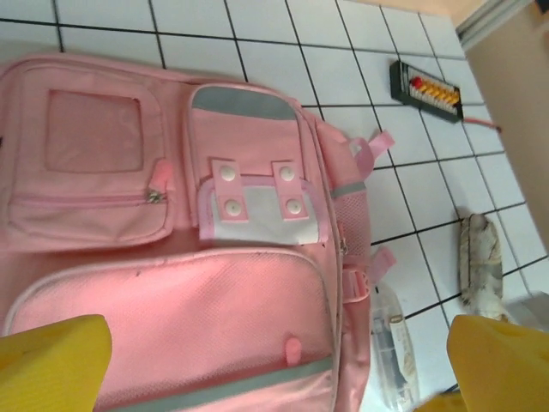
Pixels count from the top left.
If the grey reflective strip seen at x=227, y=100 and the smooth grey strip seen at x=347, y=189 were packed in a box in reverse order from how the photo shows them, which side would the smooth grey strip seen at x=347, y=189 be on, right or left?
Left
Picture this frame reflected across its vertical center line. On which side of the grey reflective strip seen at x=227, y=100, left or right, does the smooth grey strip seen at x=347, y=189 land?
Left
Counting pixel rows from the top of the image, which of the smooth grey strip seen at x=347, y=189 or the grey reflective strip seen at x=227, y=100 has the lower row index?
The grey reflective strip
